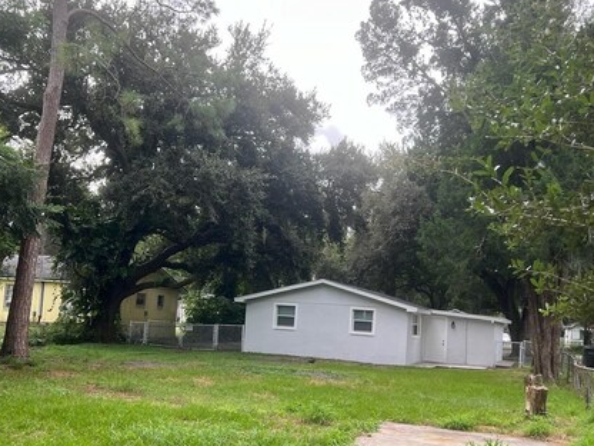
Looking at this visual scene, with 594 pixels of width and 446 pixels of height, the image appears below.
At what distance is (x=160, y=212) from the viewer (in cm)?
2247

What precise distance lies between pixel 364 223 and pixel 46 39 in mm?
15166

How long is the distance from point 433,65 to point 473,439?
1592 cm

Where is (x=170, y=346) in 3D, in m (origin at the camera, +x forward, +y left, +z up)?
(25.81, 5.30, -5.20)

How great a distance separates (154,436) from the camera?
5.82 meters

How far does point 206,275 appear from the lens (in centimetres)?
2848

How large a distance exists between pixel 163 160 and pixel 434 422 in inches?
611

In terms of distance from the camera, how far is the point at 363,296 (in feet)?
73.2

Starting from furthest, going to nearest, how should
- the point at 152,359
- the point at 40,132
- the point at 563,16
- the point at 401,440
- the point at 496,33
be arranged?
the point at 152,359, the point at 40,132, the point at 496,33, the point at 401,440, the point at 563,16

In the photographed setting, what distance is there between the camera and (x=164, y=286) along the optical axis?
3224 cm

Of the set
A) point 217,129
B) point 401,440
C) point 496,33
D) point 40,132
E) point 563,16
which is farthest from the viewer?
point 217,129

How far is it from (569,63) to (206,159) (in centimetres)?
1863

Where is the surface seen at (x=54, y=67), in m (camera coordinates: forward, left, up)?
(15.42, 5.89, 3.75)

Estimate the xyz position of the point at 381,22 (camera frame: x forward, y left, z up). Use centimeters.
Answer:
(2171, -292, 686)

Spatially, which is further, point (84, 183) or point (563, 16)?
point (84, 183)

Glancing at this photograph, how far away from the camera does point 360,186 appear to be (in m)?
26.4

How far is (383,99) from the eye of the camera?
22577mm

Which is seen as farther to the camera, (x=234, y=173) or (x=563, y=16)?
(x=234, y=173)

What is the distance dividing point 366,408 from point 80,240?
54.6ft

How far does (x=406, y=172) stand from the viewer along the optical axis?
2627cm

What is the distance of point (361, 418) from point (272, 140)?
1724 centimetres

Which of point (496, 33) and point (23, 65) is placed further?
point (23, 65)

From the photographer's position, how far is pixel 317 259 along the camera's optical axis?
28037mm
